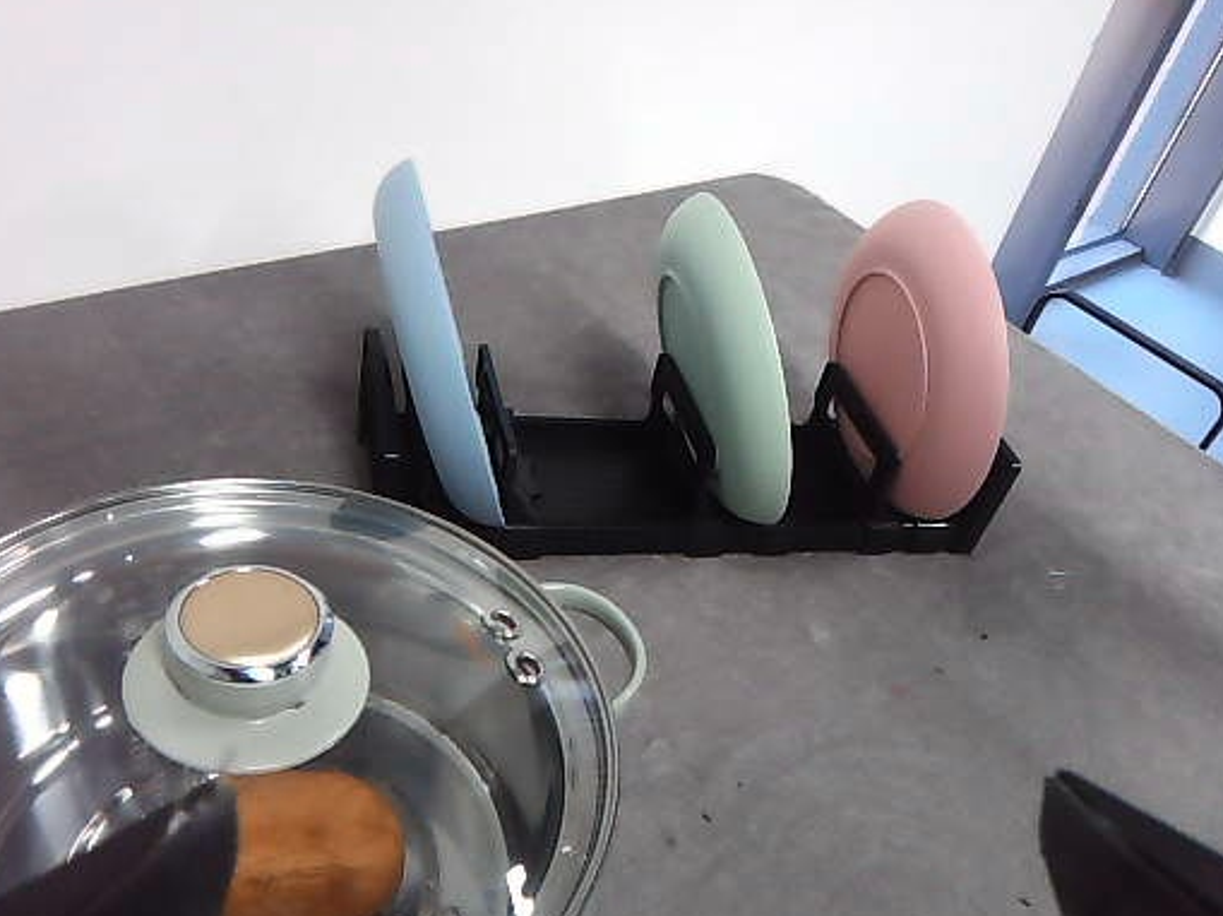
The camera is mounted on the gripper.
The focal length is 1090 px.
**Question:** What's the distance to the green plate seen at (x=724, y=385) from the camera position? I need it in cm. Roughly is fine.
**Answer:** Around 60 centimetres

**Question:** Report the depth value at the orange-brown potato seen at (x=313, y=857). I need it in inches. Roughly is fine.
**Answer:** Around 15 inches

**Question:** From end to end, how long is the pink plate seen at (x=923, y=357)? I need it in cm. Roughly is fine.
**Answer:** Around 19 centimetres

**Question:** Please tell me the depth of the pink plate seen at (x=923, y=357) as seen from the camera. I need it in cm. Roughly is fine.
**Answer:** Around 64 centimetres

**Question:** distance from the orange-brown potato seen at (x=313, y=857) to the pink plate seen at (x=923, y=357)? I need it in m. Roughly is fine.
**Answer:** Around 0.44 metres

